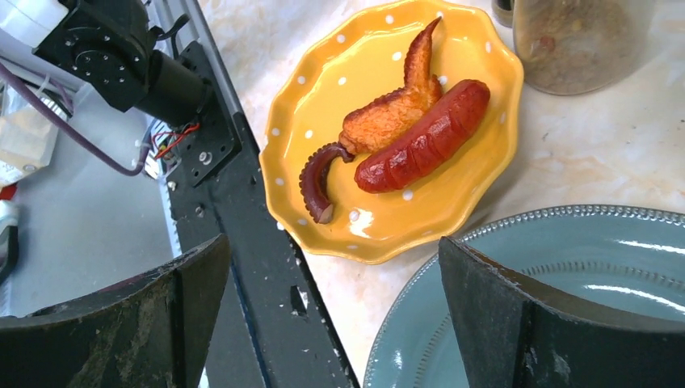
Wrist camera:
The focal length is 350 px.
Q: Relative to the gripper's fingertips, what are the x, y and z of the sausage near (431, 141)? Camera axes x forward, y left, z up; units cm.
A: (5.2, -5.5, 5.2)
